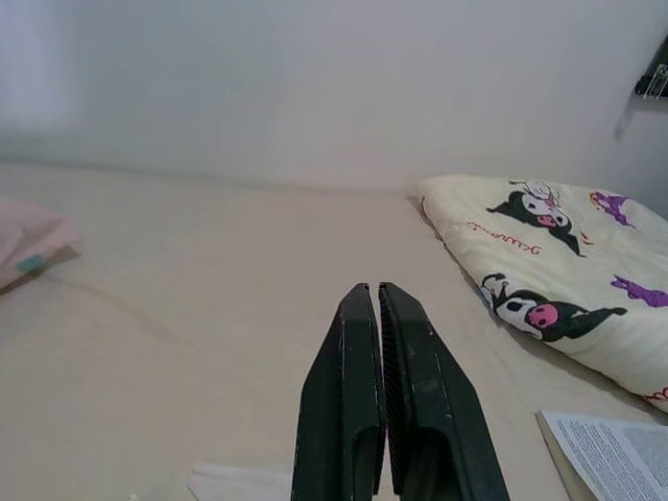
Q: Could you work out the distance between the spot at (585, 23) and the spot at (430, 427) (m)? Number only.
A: 1.169
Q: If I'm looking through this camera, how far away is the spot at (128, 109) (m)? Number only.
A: 0.905
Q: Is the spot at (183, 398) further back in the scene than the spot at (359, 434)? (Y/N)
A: Y
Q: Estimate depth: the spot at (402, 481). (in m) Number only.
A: 0.073
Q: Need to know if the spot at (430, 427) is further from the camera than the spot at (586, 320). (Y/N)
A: N
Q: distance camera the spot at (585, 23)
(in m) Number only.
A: 0.949
